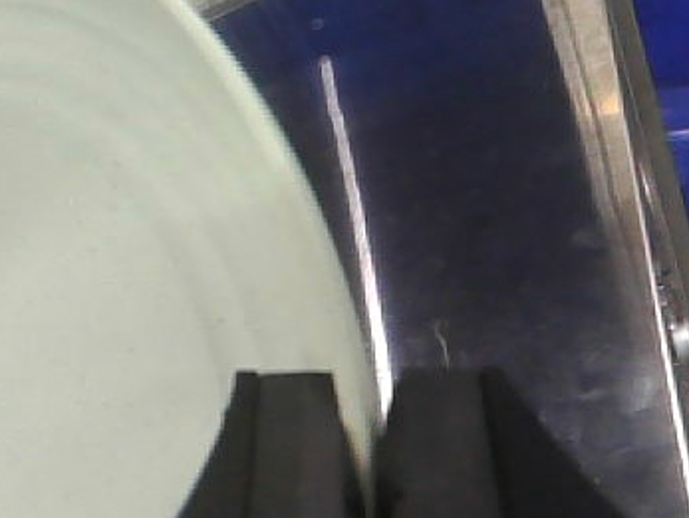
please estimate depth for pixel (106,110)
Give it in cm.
15.0
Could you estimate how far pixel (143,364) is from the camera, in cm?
15.5
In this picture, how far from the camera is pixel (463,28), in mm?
545
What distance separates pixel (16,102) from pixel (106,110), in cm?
1.9
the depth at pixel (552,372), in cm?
35.1
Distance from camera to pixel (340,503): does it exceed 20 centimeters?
No.
